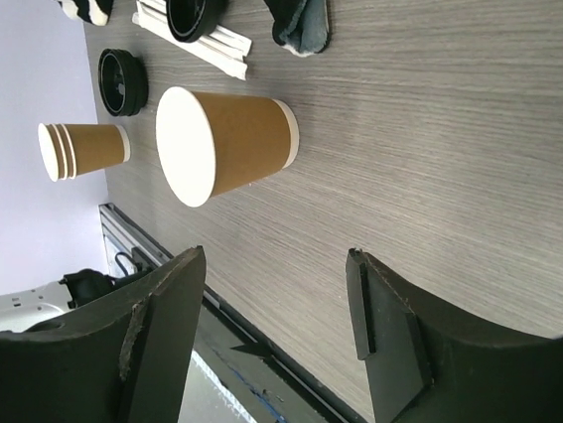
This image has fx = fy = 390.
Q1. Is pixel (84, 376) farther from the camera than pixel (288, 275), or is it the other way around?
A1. Pixel (288, 275).

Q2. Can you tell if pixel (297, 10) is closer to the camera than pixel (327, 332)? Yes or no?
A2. Yes.

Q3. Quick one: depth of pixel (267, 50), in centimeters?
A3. 32.8 cm.

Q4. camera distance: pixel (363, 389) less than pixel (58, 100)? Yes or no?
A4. Yes.

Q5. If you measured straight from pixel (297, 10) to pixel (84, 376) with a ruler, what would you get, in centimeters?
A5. 26.0 cm.

